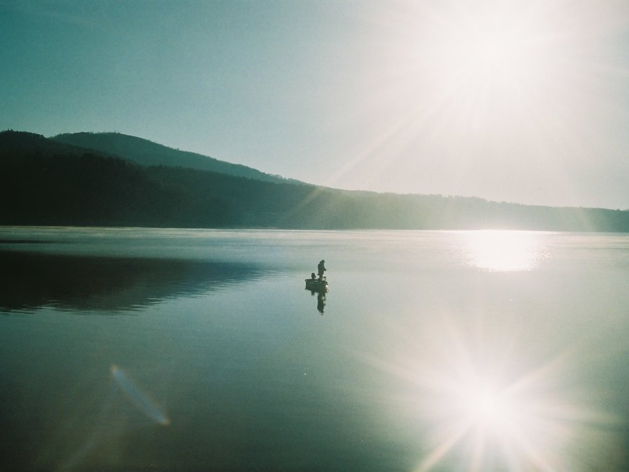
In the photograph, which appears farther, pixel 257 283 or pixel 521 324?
pixel 257 283

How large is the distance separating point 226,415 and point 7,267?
38758 mm

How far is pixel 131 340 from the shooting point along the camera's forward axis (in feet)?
65.7

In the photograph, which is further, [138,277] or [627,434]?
[138,277]

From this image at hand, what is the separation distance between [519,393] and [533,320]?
13.3 metres

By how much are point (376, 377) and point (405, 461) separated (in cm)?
572

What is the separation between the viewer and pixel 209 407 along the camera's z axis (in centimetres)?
1313

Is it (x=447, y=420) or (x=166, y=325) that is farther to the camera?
(x=166, y=325)

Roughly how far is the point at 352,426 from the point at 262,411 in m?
2.03

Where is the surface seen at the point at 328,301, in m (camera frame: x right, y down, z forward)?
(0.78, 3.73, 32.66)

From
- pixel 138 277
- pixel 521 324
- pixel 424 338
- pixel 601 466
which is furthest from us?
pixel 138 277

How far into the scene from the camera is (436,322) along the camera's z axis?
88.3 feet

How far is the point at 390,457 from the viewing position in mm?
10957

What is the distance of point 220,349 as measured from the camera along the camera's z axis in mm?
19116

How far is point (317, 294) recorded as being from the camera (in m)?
35.8

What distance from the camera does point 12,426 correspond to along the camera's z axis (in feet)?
38.1

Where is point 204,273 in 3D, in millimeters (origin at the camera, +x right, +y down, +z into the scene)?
(-8695, 2966, 45506)

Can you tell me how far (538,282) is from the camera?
1845 inches

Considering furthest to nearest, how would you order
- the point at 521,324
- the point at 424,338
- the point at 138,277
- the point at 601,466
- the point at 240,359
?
the point at 138,277 → the point at 521,324 → the point at 424,338 → the point at 240,359 → the point at 601,466

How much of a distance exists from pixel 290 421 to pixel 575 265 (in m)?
59.7

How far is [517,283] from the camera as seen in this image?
46861 mm

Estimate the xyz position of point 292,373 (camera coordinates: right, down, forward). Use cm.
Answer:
(-62, 390, 1636)

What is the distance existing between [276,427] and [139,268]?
37.5 meters
